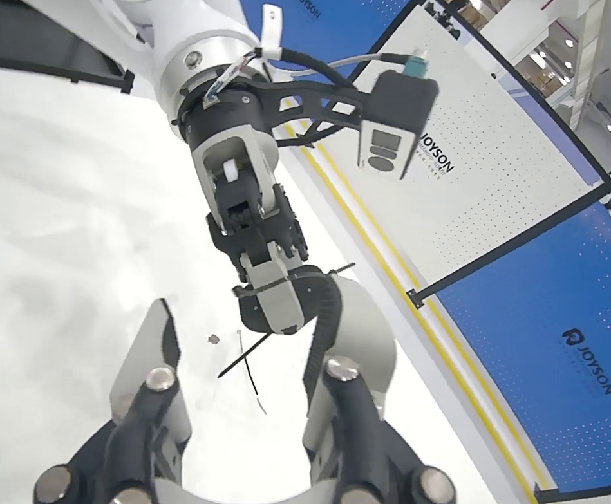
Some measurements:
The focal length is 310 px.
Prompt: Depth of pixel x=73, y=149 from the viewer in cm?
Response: 33.4

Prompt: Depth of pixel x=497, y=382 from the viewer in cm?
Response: 186.3

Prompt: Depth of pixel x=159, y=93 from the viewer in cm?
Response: 19.7

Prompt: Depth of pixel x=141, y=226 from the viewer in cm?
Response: 33.9

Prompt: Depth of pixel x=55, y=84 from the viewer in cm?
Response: 36.9

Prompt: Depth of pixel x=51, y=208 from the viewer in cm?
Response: 27.9

